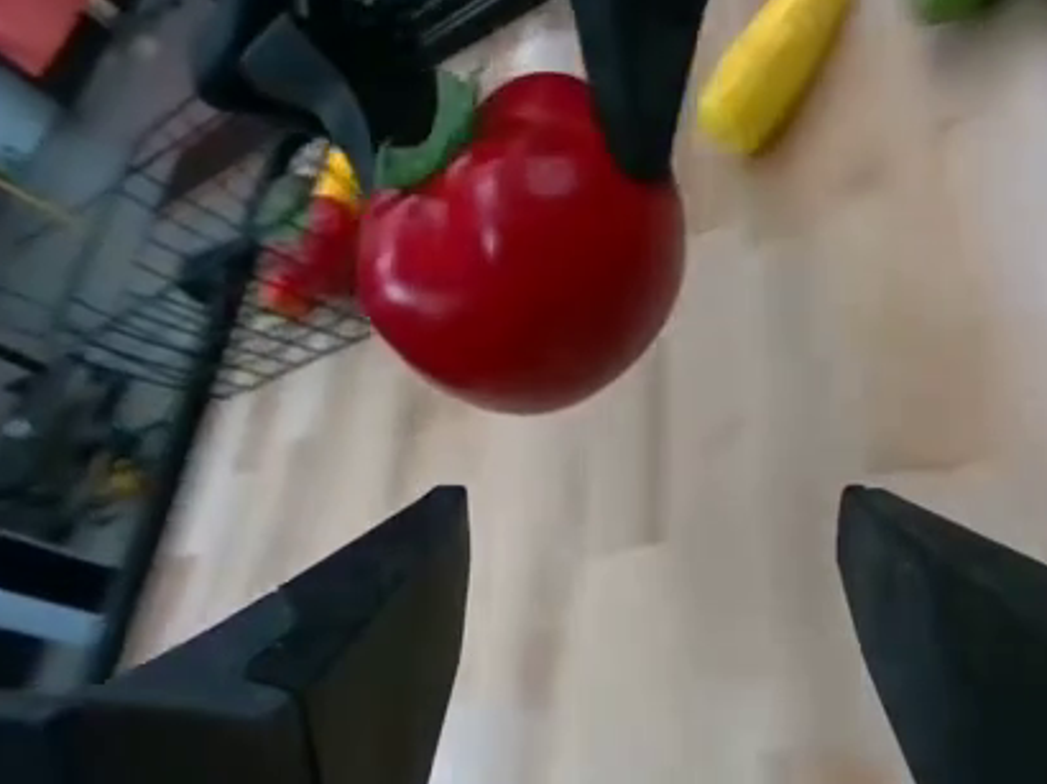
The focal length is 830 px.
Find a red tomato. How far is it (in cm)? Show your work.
Location: (519, 256)
Opposite edges: (409, 362), (624, 174)
Span in the image = √((624 − 409)² + (362 − 174)²) = 286 px
Real span ≈ 5.4 cm
Depth = focal length × real span ÷ span in the image = 830 × 5.4 ÷ 286 = 15.7 cm
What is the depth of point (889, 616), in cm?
9.1
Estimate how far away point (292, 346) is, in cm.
59.7
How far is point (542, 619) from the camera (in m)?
0.358
